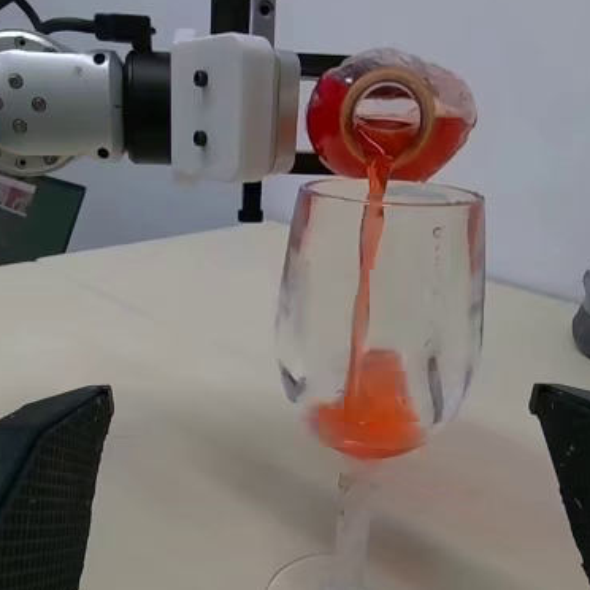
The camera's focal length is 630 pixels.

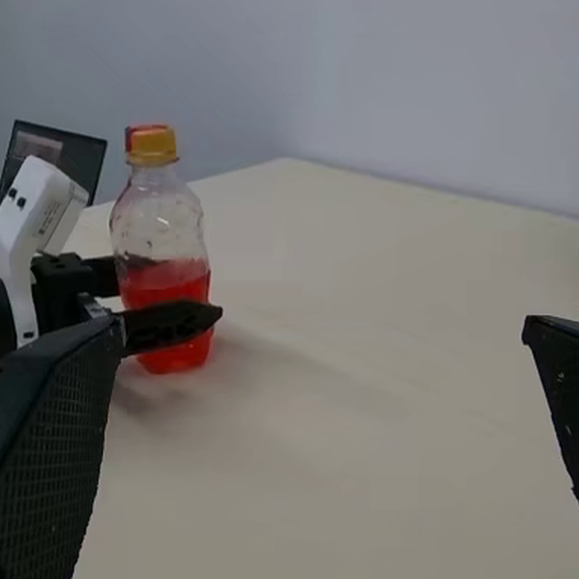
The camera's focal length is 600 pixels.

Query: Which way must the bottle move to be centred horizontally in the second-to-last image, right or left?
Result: left
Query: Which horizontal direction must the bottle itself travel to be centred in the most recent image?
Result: right
